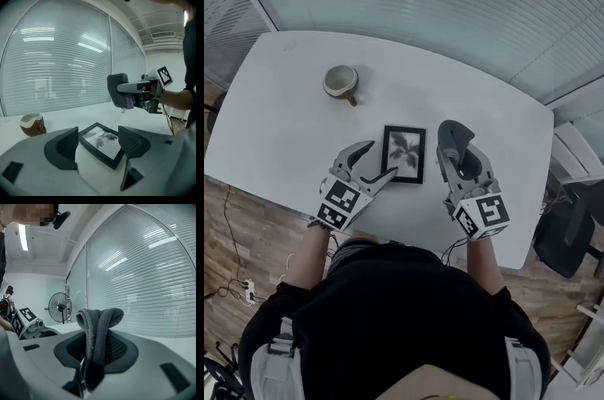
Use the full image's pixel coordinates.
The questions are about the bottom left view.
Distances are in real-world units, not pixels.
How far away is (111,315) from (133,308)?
38.0 cm

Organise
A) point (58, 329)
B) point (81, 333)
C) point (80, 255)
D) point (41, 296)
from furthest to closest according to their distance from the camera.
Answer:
point (41, 296), point (80, 255), point (58, 329), point (81, 333)

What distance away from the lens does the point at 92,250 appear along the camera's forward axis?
0.761 metres

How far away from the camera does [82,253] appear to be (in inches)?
41.03

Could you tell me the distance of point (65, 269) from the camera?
7.800 ft

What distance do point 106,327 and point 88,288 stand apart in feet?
2.696

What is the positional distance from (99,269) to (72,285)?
110.5 centimetres

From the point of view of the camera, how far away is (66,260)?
7.553 ft

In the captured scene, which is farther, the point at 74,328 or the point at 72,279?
the point at 72,279

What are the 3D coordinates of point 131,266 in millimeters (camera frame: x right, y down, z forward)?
(249, -262, 375)

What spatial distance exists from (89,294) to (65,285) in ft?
6.841

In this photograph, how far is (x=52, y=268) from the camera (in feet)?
6.555

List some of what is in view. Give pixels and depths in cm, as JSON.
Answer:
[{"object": "folded grey cloth", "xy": [99, 331], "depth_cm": 7.9}]

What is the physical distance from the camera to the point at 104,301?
616 mm

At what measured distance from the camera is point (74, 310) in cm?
137.2

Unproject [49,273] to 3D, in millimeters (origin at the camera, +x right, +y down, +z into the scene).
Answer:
(-2021, -1167, 1902)

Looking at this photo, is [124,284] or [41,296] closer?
[124,284]

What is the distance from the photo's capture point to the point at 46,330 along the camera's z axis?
0.165 metres
